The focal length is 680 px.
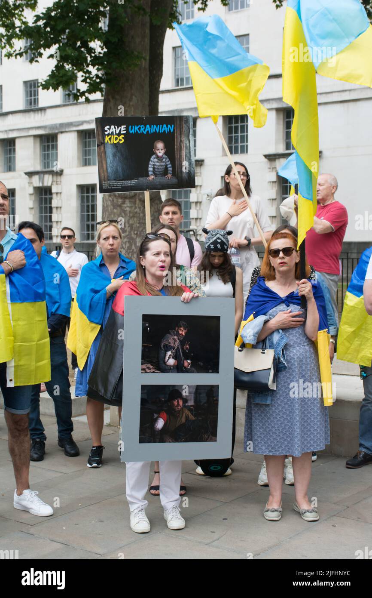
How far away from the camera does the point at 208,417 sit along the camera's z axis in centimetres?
439

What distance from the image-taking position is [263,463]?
221 inches

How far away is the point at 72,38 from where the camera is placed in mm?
12367

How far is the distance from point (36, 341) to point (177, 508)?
1.46 m

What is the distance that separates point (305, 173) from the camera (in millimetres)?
4727

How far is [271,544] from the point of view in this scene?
413cm

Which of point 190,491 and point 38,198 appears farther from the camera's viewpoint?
point 38,198

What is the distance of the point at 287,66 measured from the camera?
186 inches

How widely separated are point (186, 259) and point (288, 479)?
6.58ft

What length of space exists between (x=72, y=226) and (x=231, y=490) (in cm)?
3211

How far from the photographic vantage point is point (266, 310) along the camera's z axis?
15.5 feet

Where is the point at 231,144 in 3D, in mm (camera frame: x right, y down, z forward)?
(2079, -7018, 31047)

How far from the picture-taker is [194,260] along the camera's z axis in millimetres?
5910

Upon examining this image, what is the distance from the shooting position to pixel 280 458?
15.3ft

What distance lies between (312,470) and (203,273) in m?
1.92

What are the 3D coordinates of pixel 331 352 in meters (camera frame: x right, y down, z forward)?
(1.30, 0.48, 6.12)

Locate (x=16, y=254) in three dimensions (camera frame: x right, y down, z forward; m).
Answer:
(-1.12, -0.29, 4.54)

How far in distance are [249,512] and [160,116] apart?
3.51 meters

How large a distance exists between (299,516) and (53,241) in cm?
3350
